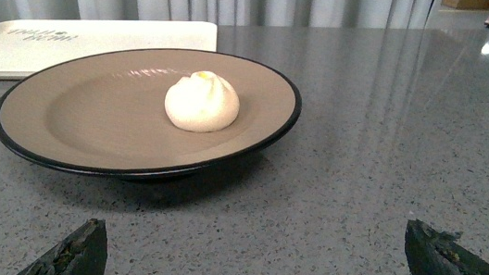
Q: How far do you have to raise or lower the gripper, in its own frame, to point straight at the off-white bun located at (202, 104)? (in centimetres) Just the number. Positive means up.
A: -3.7
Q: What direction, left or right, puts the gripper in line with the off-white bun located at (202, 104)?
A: left
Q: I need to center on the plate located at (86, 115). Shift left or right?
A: left
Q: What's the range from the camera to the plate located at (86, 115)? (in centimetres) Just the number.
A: 29.9
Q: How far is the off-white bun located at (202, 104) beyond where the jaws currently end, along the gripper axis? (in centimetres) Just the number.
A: 17.2
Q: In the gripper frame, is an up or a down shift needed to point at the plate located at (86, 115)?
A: down
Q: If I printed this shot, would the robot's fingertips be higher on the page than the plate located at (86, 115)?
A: no
